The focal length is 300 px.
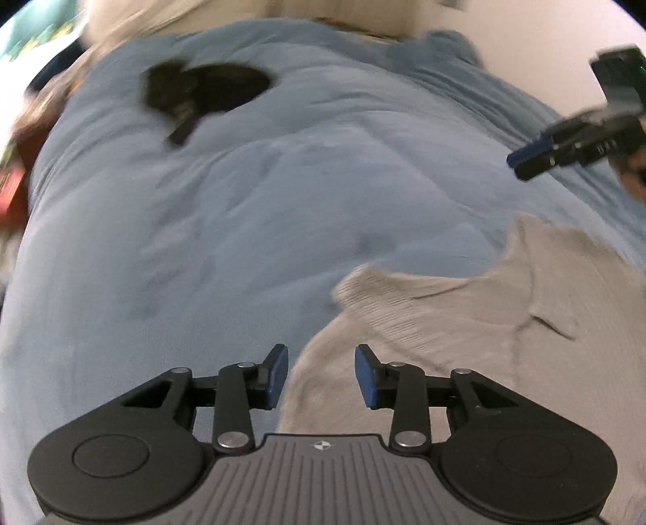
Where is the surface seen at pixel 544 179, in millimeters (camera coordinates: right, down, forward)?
(372, -179, 393)

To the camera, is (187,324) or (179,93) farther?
(179,93)

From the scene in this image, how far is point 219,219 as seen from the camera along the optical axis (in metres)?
0.326

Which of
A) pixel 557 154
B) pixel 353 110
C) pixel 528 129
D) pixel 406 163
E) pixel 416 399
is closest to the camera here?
pixel 416 399

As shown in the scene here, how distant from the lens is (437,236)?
0.315 meters

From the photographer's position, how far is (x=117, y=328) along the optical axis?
217 millimetres

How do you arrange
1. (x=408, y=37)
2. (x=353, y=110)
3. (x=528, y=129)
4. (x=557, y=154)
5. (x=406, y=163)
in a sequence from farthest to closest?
(x=408, y=37), (x=528, y=129), (x=353, y=110), (x=406, y=163), (x=557, y=154)

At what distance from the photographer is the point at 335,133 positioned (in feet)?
1.480

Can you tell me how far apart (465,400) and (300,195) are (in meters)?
0.320

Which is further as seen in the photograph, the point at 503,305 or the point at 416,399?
the point at 503,305

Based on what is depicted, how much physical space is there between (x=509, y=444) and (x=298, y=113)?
59.4cm

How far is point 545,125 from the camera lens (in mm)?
692

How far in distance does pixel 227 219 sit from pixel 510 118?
3.198ft

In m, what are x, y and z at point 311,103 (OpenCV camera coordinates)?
(-0.029, -0.365, 0.532)

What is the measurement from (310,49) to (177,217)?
2.697 feet

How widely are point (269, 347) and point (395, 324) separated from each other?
0.346ft

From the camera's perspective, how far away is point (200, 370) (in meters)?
0.210

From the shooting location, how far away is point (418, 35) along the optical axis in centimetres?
117.6

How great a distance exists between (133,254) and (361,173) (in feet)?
0.967

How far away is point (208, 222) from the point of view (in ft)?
1.056

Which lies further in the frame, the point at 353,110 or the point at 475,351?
the point at 353,110

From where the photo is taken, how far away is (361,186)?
36.4cm

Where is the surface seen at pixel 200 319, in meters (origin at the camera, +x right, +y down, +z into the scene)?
(-0.105, 0.029, 0.239)
